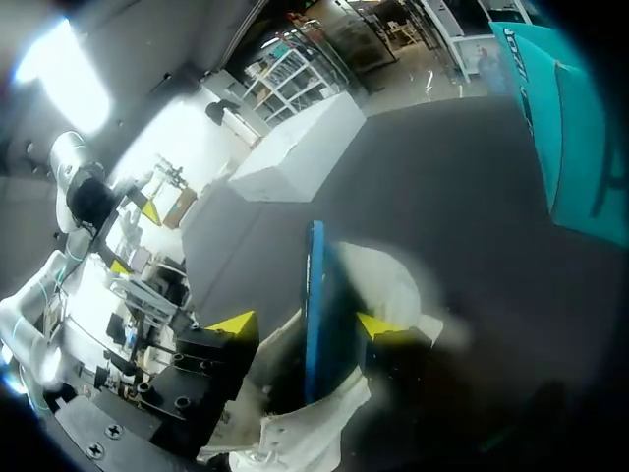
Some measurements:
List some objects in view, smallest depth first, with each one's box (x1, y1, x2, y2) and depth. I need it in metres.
white box: [229, 92, 366, 202]; 0.366 m
brown cardboard box: [163, 188, 198, 229]; 3.495 m

